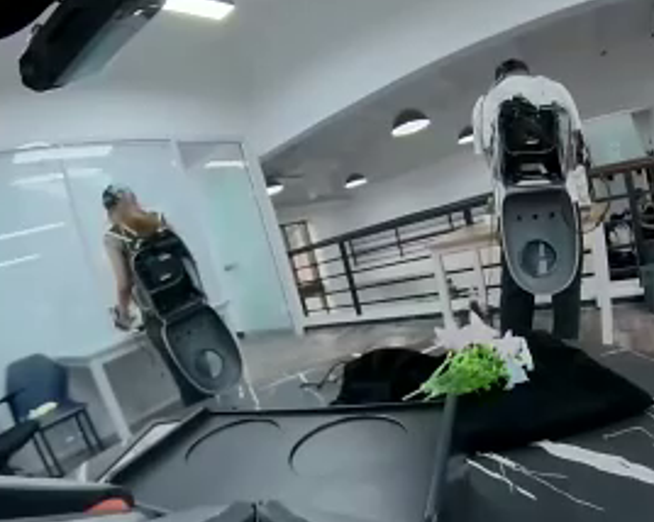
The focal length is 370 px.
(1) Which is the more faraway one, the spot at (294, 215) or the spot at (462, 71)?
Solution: the spot at (294, 215)
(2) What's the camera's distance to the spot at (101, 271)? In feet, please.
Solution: 8.7 ft
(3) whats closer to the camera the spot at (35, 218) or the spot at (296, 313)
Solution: the spot at (35, 218)
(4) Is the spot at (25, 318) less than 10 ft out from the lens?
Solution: yes
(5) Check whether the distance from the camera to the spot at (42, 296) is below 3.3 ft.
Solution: no
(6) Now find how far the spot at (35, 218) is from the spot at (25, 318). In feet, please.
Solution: 2.6 ft
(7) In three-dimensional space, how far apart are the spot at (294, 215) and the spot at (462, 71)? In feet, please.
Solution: 11.0 ft
